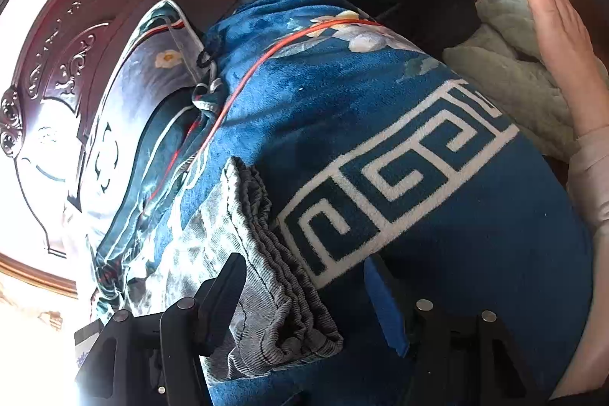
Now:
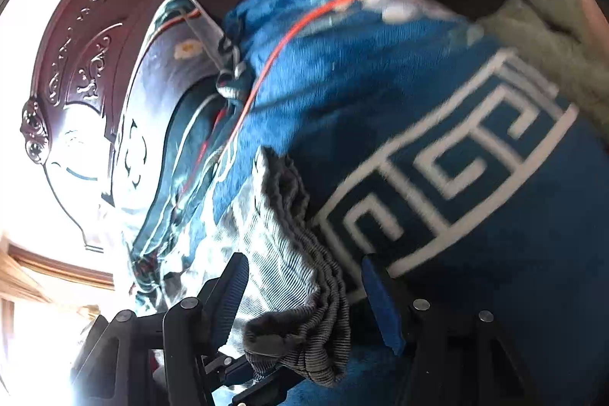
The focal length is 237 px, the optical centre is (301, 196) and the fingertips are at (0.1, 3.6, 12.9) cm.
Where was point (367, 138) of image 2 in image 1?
[324, 152]
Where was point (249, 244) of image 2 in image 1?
[217, 244]
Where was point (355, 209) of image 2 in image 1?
[309, 211]
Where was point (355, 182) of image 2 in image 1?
[310, 189]
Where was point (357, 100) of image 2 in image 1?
[319, 119]
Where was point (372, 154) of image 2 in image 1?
[326, 165]
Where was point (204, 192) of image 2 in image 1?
[172, 199]
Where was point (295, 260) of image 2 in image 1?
[257, 260]
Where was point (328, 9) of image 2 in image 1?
[302, 35]
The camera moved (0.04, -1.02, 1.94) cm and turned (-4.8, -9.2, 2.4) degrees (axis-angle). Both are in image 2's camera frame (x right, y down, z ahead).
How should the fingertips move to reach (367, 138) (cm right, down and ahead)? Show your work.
In image 1: (324, 152)
Lens distortion: too large to triangulate
Estimated depth ≈ 12.5 cm
Right of the camera ≈ 3.7 cm
Down from the camera ≈ -3.2 cm
Offset = (right, down, depth) − fingertips = (3.7, -3.2, 12.5) − (0.1, 3.6, 12.9) = (3.6, -6.8, -0.4) cm
Between the fingers? no
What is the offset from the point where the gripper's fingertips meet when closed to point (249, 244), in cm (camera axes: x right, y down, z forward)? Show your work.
In image 1: (217, 244)
Lens distortion: too large to triangulate
Estimated depth ≈ 15.6 cm
Right of the camera ≈ -3.5 cm
Down from the camera ≈ 3.3 cm
Offset = (right, down, depth) − fingertips = (-3.5, 3.3, 15.6) − (0.1, 3.6, 12.9) = (-3.6, -0.3, 2.7) cm
Between the fingers? no
